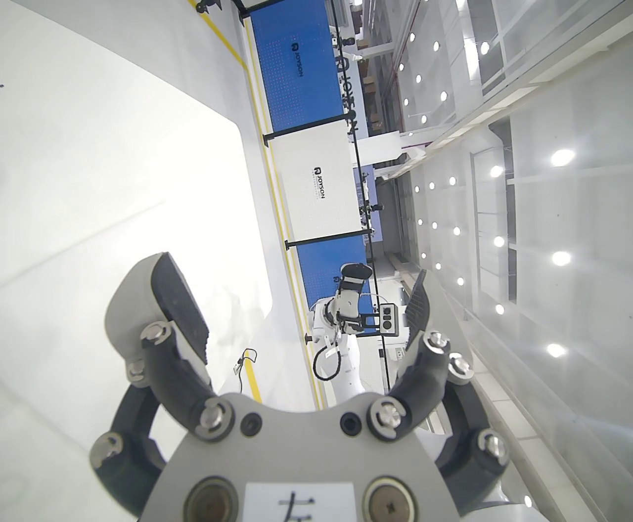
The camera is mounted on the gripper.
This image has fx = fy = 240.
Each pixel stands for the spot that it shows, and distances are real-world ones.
Calculate the distance from point (203, 96) to point (345, 195). 5.9 feet.
Please compute the straight-line distance between point (319, 188) and point (232, 69). 4.9 feet.
Less than 13 feet between the lens and point (203, 96)? Return a boolean. True
From where this photo was taken, how far away is point (232, 69)? 7.3 feet.
Find which of point (547, 417) and point (345, 195) lies farther from the camera. Point (547, 417).
At what distance from the camera does point (280, 391) appear? 8.0 feet.
